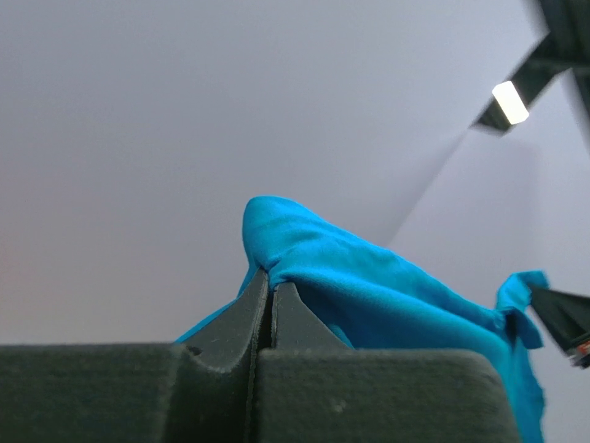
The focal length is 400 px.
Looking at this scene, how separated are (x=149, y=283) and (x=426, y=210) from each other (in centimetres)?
73.5

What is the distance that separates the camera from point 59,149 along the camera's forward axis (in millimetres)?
614

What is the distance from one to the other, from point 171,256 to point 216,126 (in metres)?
0.278

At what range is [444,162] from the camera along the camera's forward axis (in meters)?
1.095

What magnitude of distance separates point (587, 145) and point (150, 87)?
1455 mm

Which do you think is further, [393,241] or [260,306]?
[393,241]

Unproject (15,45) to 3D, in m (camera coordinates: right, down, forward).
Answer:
(-0.378, -0.237, 0.533)

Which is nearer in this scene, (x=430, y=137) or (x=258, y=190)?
(x=258, y=190)

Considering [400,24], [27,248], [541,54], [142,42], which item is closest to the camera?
[142,42]

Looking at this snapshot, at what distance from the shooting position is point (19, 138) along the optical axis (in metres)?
0.581

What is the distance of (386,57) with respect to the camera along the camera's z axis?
833 mm

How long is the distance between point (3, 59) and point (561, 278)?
106.7cm

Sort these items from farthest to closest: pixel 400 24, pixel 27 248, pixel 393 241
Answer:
pixel 393 241
pixel 400 24
pixel 27 248

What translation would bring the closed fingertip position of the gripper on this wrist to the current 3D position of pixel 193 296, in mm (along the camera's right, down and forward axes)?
(-218, 146, 730)

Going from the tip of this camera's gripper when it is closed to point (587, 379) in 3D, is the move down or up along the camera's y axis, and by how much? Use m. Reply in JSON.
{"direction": "down", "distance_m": 0.266}

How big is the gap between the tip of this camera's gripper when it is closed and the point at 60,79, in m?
0.588

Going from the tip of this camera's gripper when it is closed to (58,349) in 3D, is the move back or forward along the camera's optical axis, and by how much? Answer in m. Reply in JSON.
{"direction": "back", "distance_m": 0.115}

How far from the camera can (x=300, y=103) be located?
784 mm

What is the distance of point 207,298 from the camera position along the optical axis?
35.39 inches

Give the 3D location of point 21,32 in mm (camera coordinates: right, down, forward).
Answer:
(-368, -253, 531)

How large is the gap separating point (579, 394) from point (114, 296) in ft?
2.922

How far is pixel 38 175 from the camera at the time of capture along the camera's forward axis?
0.616 meters

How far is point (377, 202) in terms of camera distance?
102.2 cm

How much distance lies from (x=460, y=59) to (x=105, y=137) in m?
0.798

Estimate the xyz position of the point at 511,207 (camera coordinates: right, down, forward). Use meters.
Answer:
(0.518, -0.034, 0.961)

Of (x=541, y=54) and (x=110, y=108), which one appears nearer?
(x=110, y=108)

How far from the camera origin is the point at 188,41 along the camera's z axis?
63.4cm
